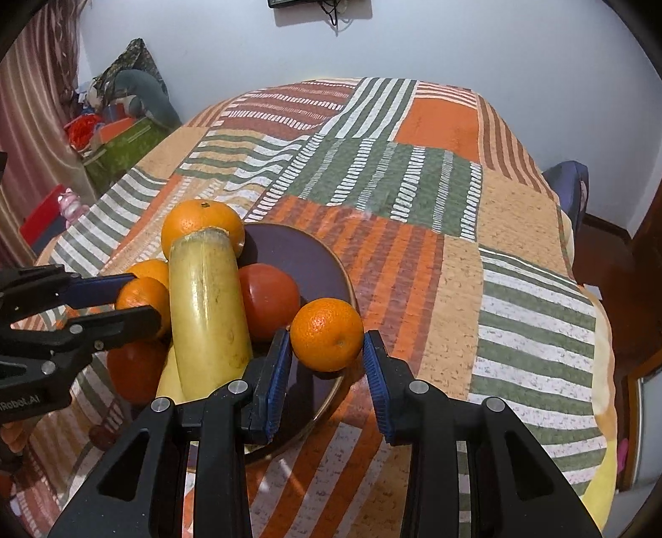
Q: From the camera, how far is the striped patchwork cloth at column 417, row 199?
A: Its depth is about 24 cm.
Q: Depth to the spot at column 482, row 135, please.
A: The depth is 30 cm.
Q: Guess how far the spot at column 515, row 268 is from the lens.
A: Roughly 18 cm from the viewpoint.
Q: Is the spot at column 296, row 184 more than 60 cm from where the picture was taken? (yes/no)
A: no
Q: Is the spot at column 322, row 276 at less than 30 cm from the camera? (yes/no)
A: yes
